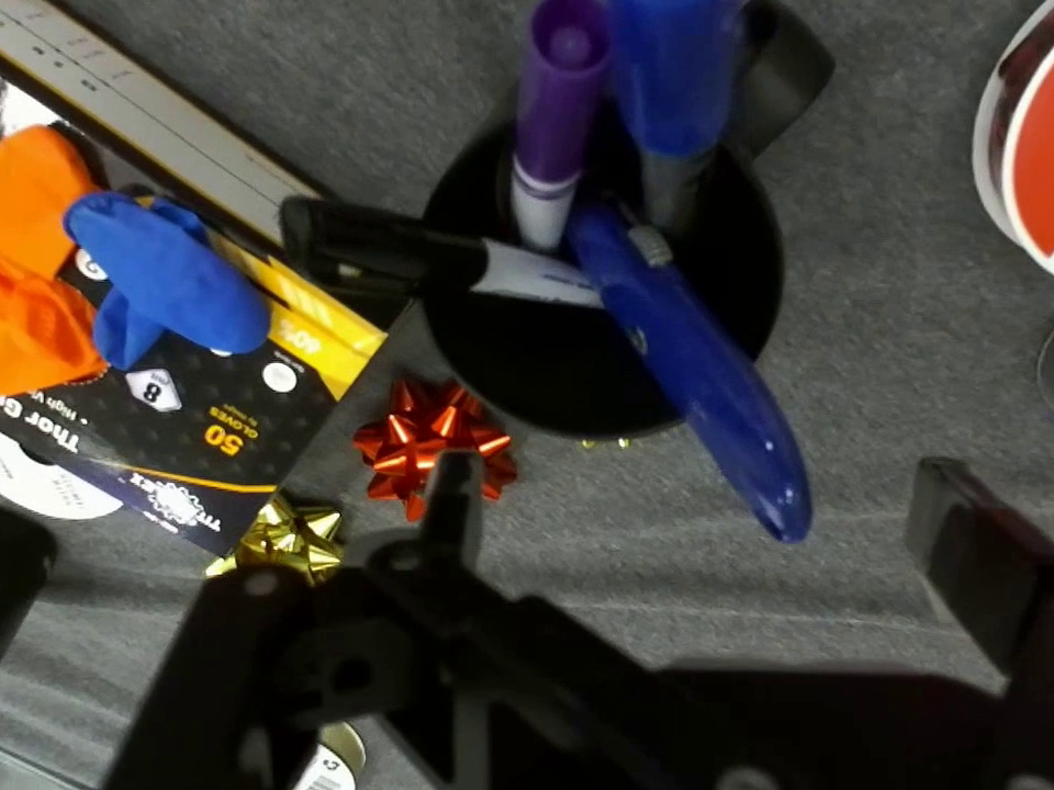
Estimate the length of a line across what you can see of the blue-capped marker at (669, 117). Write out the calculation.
Actual size: about 1.6 cm
Edge pixels: (621, 117), (729, 117)
Size in pixels = 729 - 621 = 108 px
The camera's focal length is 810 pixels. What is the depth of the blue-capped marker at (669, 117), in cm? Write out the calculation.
Depth = focal length * actual size / size in pixels = 810 * 1.6 / 108 = 12.0 cm
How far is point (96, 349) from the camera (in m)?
0.251
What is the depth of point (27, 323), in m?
0.238
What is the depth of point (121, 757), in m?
0.080
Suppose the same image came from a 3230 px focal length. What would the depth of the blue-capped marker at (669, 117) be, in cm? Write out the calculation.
Depth = focal length * actual size / size in pixels = 3230 * 1.6 / 108 = 47.9 cm
